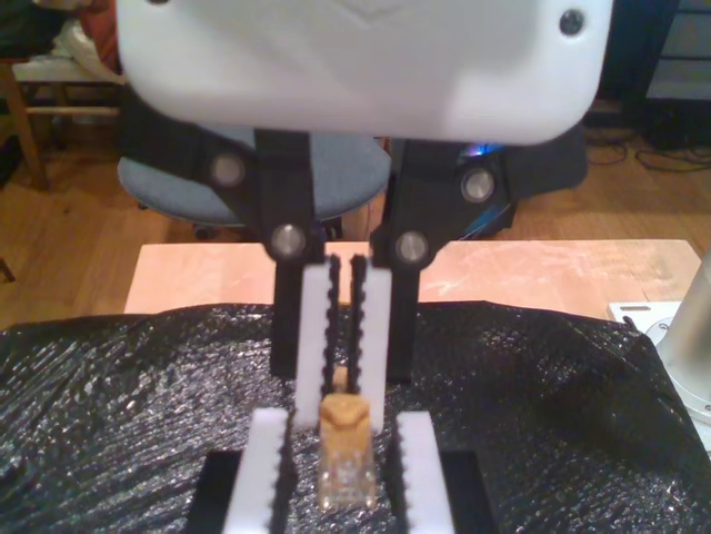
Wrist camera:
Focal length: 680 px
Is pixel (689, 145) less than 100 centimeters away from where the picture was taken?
no
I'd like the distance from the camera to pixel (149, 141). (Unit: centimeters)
Its depth is about 15.3 centimeters.
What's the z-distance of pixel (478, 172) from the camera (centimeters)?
That's 15.8 centimeters.
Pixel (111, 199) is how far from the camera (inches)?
Around 80.2 inches.
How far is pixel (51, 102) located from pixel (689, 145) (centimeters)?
The distance is about 219.6 centimeters.
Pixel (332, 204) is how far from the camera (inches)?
That's 50.7 inches.
